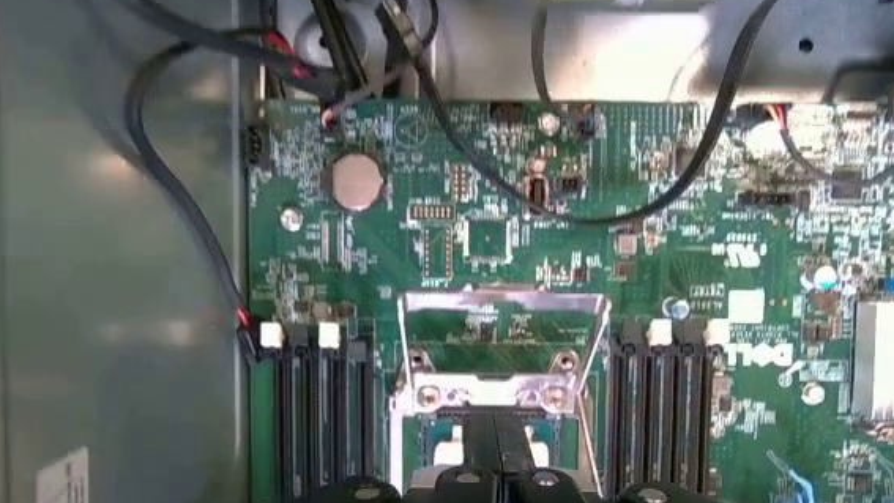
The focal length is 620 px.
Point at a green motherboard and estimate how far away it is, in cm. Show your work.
Position in the image: (371, 215)
Edge pixels: (283, 329), (883, 331)
Apparent span = √((883 - 283)² + (331 - 329)²) = 600 px
Real span ≈ 21.1 cm
Depth = focal length · real span / apparent span = 620 · 21.1 / 600 = 21.8 cm
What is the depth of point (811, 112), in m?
0.225
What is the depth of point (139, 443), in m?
0.157
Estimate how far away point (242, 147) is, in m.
0.224
